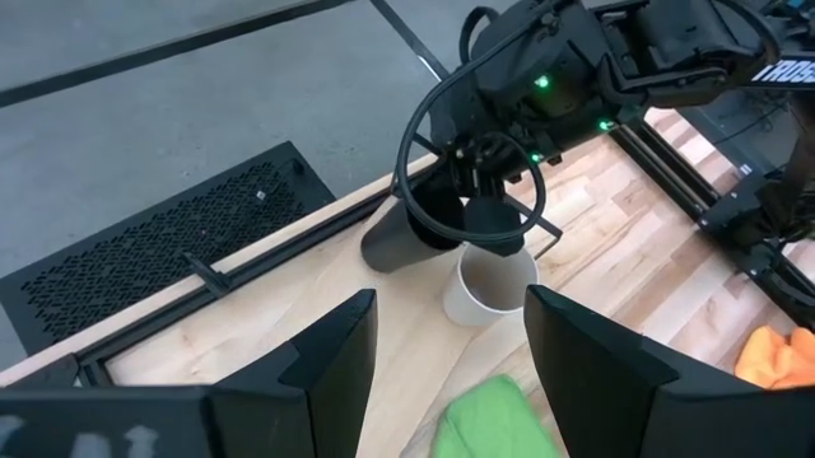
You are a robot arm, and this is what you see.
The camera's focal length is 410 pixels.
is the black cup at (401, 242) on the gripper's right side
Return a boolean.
False
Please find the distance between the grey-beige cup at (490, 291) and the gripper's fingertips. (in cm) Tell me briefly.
Close to 38.9 cm.
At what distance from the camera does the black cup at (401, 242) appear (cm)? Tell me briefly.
Depth: 43.2 cm.
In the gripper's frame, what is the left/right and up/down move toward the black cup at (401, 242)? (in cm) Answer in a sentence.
The in-plane displacement from the gripper axis to the black cup at (401, 242) amounts to 2.1 cm to the left and 10.1 cm down.
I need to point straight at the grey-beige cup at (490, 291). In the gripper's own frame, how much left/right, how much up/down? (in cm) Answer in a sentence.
You'd move 8.2 cm to the right and 17.6 cm down.
